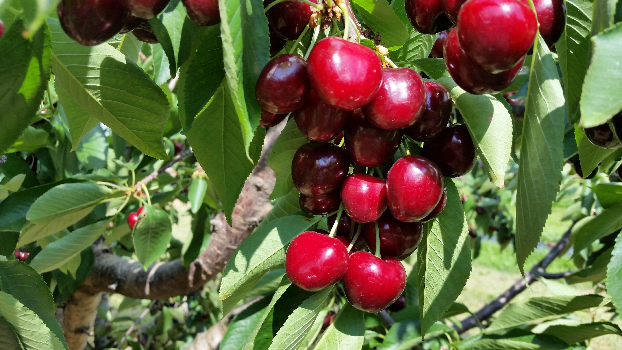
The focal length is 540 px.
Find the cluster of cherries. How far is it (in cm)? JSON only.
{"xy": [371, 144], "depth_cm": 21.2}
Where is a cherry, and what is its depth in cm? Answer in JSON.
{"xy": [474, 71], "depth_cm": 18.0}
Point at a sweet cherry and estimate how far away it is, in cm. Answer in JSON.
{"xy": [315, 261], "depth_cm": 21.7}
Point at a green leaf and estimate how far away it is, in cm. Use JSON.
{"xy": [540, 151], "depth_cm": 18.5}
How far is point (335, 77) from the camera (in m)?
0.183
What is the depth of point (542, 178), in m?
0.185
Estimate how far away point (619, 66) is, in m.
0.144
